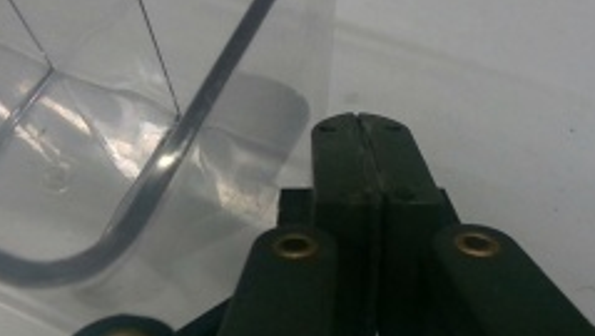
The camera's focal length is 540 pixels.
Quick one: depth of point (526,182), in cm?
about 13.8cm
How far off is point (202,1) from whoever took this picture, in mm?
about 171mm
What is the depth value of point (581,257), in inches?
about 5.1in
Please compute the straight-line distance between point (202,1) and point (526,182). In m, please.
about 0.111m
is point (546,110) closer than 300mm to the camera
yes
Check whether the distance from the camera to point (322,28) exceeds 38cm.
no
